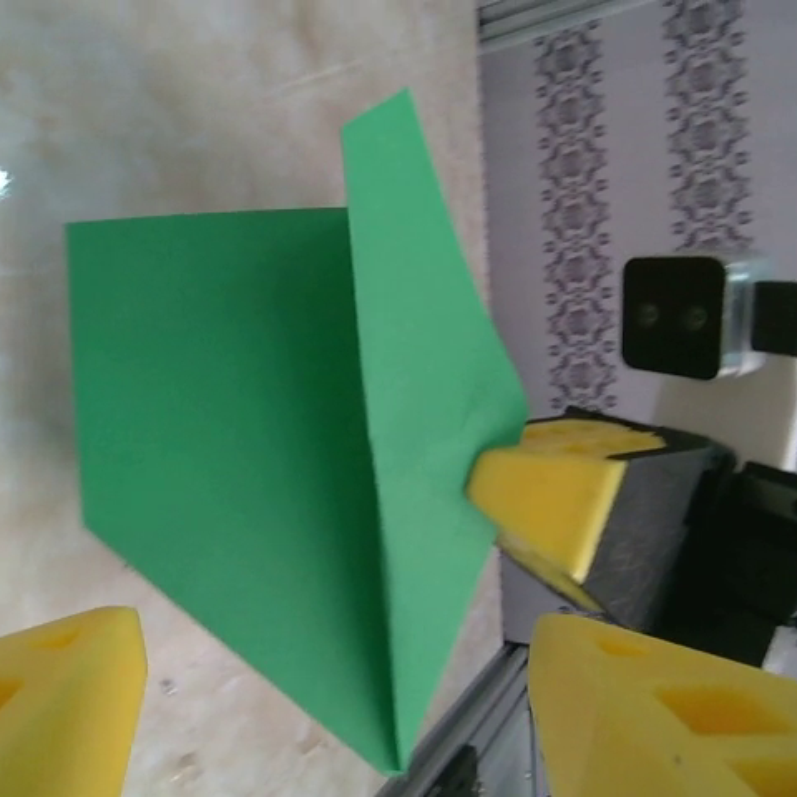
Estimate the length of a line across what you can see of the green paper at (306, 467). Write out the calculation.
Real span ≈ 12.2 cm
Opposite edges: (108, 543), (518, 387)
Apparent span = √((518 − 108)² + (543 − 387)²) = 439 px
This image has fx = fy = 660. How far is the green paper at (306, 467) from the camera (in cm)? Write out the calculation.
Depth = focal length × real span / apparent span = 660 × 12.2 / 439 = 18.3 cm
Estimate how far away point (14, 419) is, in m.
0.220
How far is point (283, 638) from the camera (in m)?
0.173
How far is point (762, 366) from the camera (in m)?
0.205
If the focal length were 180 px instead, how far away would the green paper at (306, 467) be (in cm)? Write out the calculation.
Depth = focal length × real span / apparent span = 180 × 12.2 / 439 = 5.0 cm
